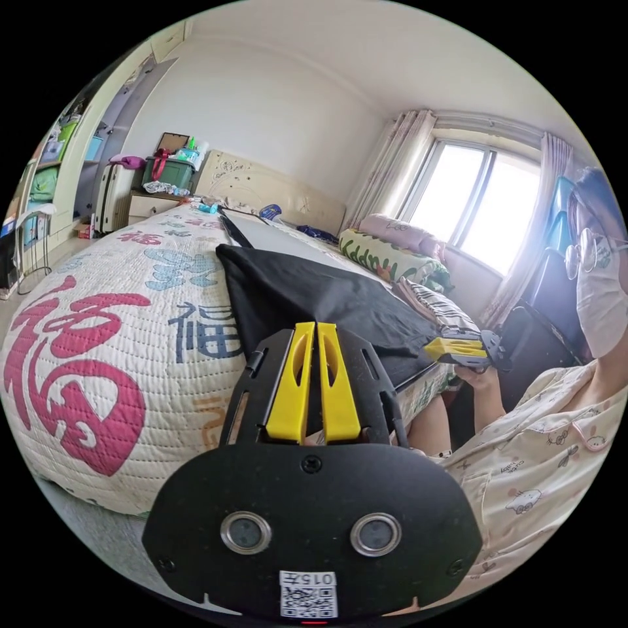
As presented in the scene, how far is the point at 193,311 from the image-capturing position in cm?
25.1

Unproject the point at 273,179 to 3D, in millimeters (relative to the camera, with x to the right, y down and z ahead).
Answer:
(-742, -2315, 2492)

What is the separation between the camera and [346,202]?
332.7 cm

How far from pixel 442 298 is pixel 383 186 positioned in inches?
99.89

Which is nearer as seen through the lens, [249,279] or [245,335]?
[245,335]

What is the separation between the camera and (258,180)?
2.39 metres

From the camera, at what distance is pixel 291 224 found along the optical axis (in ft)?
10.10

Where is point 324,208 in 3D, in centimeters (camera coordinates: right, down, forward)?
(12.9, -215.1, 321.2)

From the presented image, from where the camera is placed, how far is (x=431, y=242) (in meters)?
1.53

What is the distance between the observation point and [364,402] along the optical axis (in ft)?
0.23

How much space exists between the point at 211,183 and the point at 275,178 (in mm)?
1055

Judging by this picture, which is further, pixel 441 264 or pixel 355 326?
pixel 441 264

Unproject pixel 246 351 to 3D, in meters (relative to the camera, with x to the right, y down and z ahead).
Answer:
(-0.092, 0.043, 0.227)

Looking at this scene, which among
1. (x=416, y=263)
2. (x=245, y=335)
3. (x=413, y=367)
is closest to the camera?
(x=245, y=335)

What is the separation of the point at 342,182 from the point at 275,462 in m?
4.08

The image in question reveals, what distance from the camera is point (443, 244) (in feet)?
5.08

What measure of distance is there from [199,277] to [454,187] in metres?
3.40

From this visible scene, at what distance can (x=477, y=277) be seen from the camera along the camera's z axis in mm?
1586

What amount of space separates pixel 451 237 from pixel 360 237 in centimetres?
143.7

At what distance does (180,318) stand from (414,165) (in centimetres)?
364.7

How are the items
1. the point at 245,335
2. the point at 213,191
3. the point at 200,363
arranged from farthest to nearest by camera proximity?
the point at 213,191 → the point at 245,335 → the point at 200,363

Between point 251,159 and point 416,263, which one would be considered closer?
point 416,263

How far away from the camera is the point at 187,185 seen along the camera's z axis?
1.87 meters
